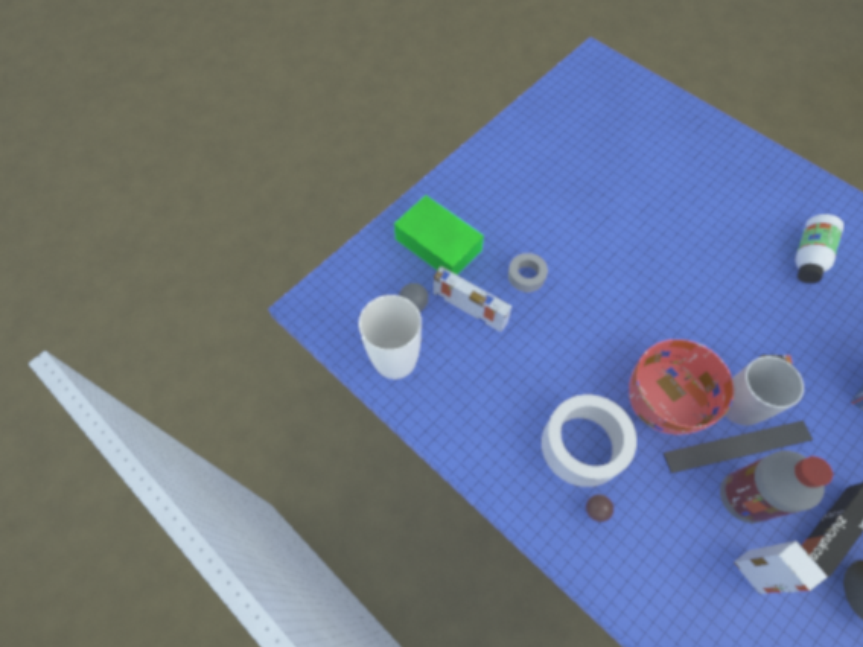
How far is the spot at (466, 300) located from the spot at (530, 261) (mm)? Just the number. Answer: 122
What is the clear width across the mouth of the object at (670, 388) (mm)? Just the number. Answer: 113
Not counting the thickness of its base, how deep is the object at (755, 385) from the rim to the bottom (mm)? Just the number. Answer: 77
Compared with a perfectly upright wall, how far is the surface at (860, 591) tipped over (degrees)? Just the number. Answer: 0
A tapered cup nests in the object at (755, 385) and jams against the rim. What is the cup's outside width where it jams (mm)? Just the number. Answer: 62
